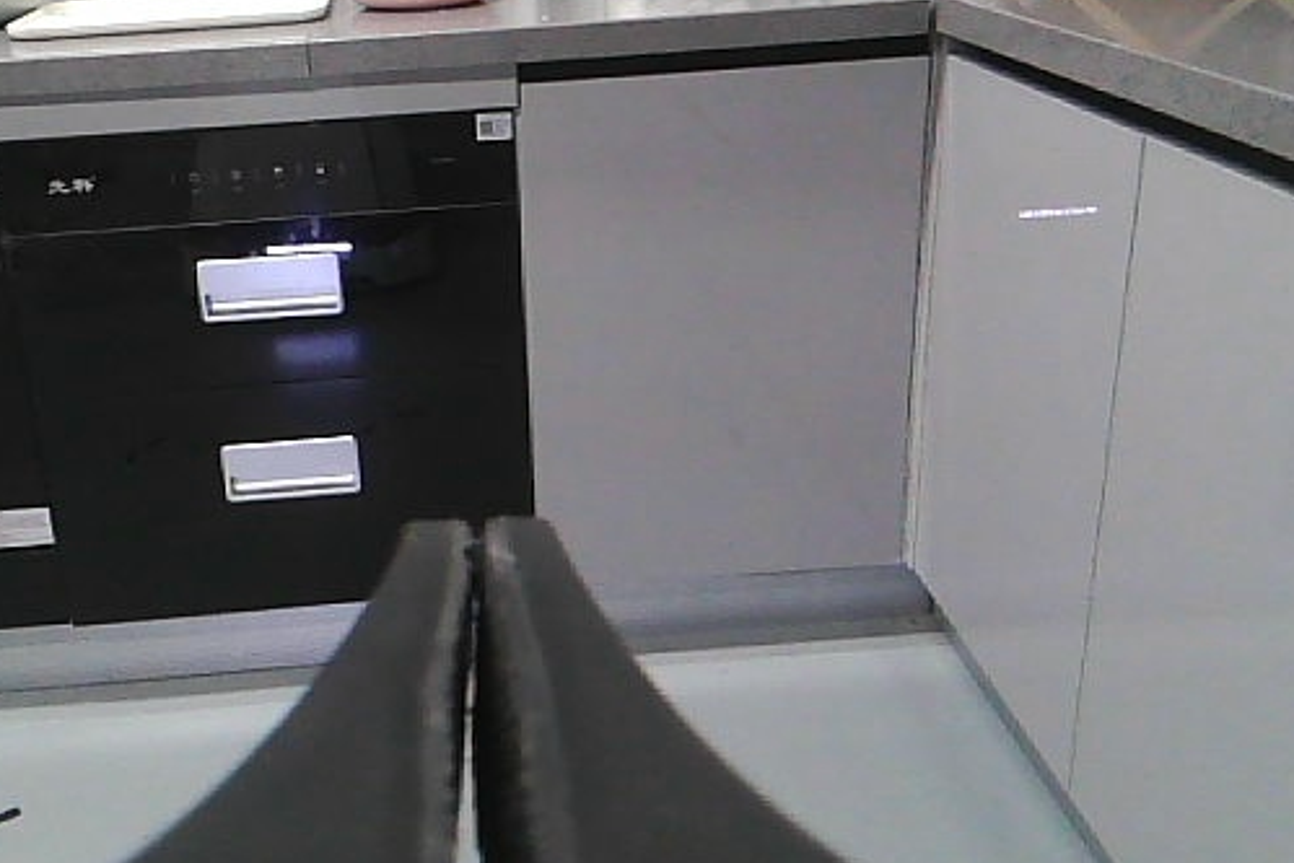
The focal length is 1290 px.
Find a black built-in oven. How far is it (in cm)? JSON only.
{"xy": [276, 333], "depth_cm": 150.2}
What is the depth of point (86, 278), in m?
1.466
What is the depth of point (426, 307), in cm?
149.8
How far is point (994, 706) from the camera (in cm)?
151.0
